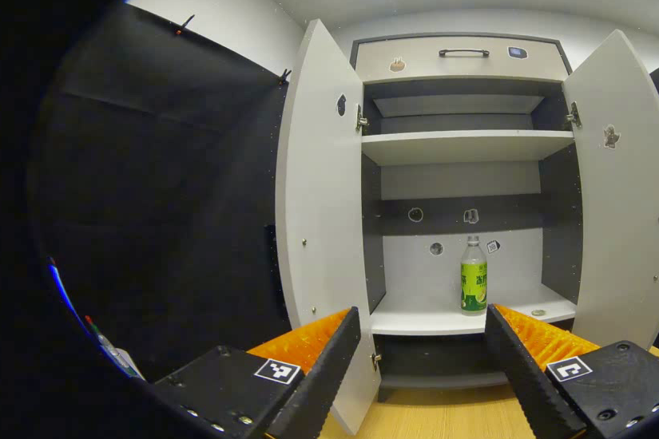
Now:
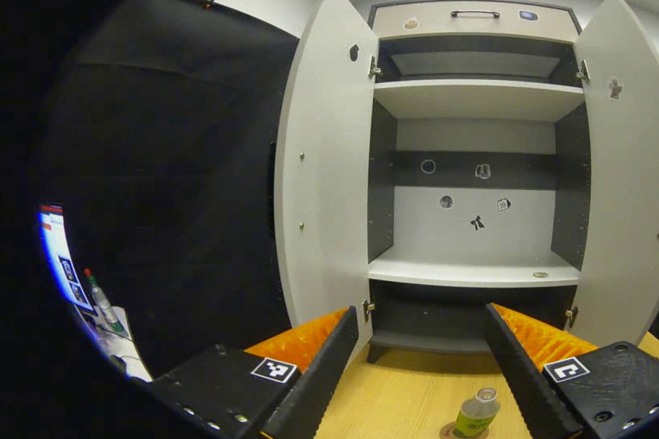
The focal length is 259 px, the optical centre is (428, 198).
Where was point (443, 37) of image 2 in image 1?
[431, 80]
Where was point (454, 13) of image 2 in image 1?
[441, 53]
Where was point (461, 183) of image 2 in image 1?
[450, 230]
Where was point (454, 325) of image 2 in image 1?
[458, 365]
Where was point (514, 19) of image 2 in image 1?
[503, 58]
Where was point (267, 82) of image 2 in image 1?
[241, 122]
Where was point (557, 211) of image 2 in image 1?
[545, 248]
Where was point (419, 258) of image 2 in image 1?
[415, 308]
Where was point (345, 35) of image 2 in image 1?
[332, 81]
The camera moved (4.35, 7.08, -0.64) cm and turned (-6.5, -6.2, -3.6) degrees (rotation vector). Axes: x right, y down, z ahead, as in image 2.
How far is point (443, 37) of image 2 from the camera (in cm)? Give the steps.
Match in image 1: (431, 80)
Lens distortion: too large to triangulate
Depth ~ 47.3 cm
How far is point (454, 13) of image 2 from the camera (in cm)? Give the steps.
Match in image 1: (441, 53)
Lens distortion: too large to triangulate
Depth ~ 44.2 cm
